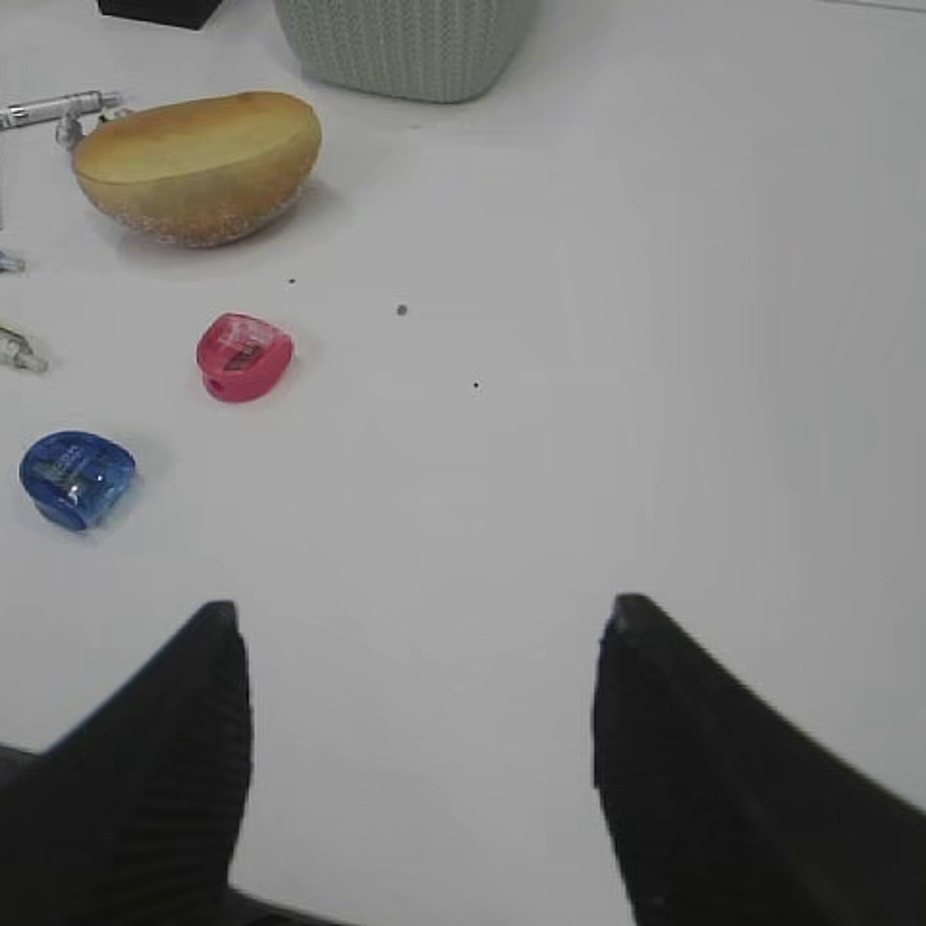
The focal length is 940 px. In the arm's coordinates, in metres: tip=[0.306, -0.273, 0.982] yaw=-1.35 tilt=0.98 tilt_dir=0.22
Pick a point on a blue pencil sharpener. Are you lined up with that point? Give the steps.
Blue pencil sharpener: pixel (72, 471)
Spot straight below the gripper: (408, 862)
Error right in the picture ≈ -0.134 m
Error up in the picture ≈ 0.145 m
Picture right, in the arm's axes = (cos(yaw), sin(yaw)) = (cos(-1.35), sin(-1.35)) = (0.219, -0.976)
Picture up, in the arm's axes = (-sin(yaw), cos(yaw)) = (0.976, 0.219)
Move = error right * picture right + error up * picture up = -0.134 * (0.219, -0.976) + 0.145 * (0.976, 0.219) = (0.112, 0.163) m
Target = tip + move = (0.306, -0.273) + (0.112, 0.163) = (0.418, -0.110) m
Distance to move = sqrt(0.112^2 + 0.163^2) = 0.198 m
Lined up (within 0.02 m)? 0.198 >= 0.02, so no
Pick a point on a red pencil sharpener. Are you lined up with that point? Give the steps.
Red pencil sharpener: pixel (244, 352)
Spot straight below the gripper: (408, 862)
Error right in the picture ≈ -0.070 m
Error up in the picture ≈ 0.206 m
Picture right, in the arm's axes = (cos(yaw), sin(yaw)) = (cos(-1.35), sin(-1.35)) = (0.219, -0.976)
Picture up, in the arm's axes = (-sin(yaw), cos(yaw)) = (0.976, 0.219)
Move = error right * picture right + error up * picture up = -0.070 * (0.219, -0.976) + 0.206 * (0.976, 0.219) = (0.186, 0.113) m
Target = tip + move = (0.306, -0.273) + (0.186, 0.113) = (0.492, -0.160) m
Distance to move = sqrt(0.186^2 + 0.113^2) = 0.218 m
Lined up (within 0.02 m)? 0.218 >= 0.02, so no
